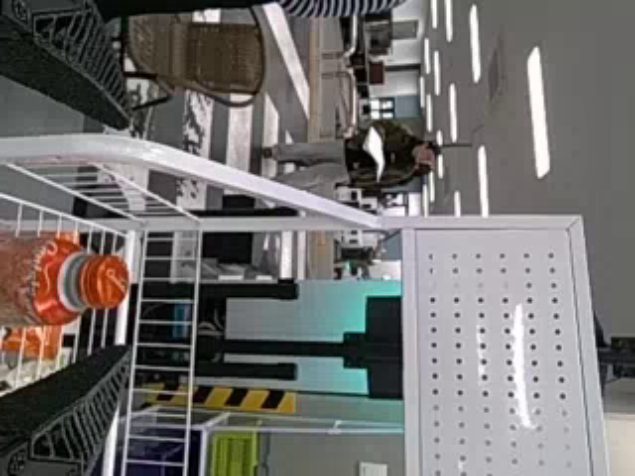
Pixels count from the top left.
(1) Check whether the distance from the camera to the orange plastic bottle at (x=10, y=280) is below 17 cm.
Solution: No
